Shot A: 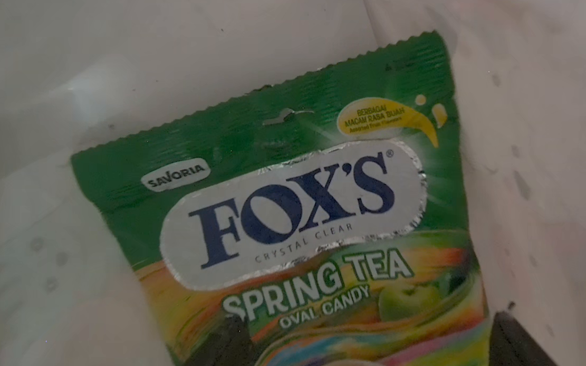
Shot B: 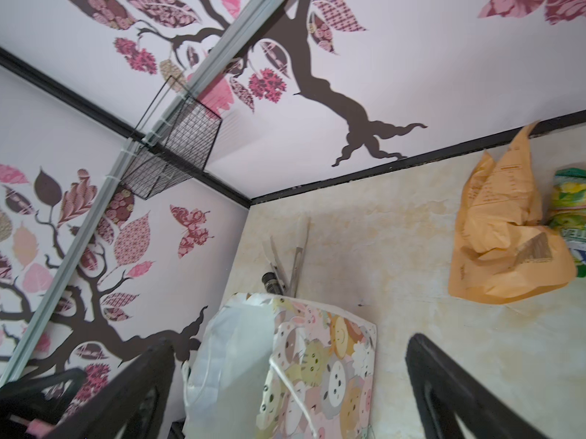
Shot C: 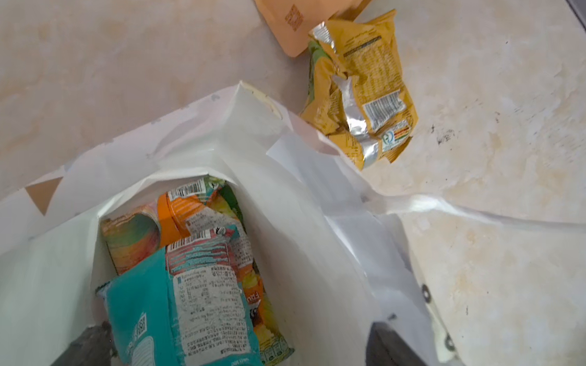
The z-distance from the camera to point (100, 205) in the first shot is 148 mm.
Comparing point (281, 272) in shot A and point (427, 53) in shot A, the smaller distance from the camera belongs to point (427, 53) in shot A.
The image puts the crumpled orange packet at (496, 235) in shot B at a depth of 347 mm.
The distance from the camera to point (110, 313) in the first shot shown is 149 mm.
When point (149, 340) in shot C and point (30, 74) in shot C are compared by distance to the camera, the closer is point (149, 340) in shot C.
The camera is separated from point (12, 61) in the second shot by 575 mm.
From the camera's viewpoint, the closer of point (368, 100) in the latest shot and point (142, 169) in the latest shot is point (142, 169) in the latest shot.
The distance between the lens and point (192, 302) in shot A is 148 mm.
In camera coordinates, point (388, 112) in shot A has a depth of 115 mm.
